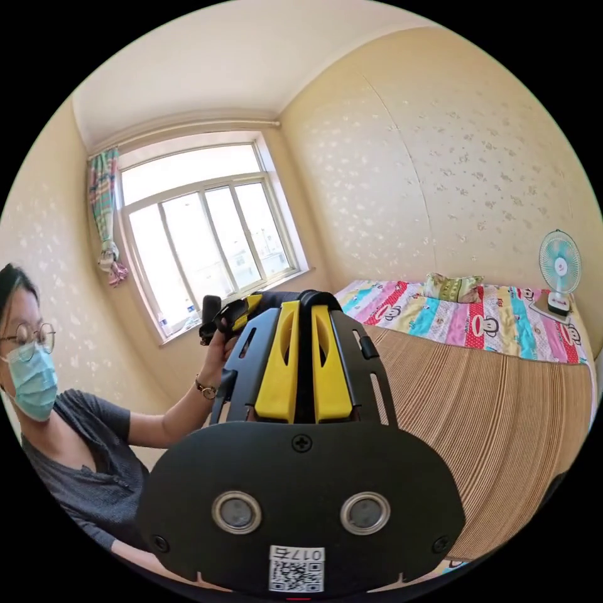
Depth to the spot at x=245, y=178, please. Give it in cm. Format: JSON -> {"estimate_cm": 160.5}
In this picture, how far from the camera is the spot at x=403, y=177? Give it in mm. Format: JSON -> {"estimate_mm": 1002}
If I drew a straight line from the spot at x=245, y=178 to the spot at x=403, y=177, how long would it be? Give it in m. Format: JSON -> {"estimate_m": 1.609}
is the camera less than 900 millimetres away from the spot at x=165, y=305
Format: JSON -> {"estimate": false}
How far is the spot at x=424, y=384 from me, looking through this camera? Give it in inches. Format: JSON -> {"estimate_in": 22.7}
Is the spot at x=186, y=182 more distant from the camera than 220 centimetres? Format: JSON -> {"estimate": false}
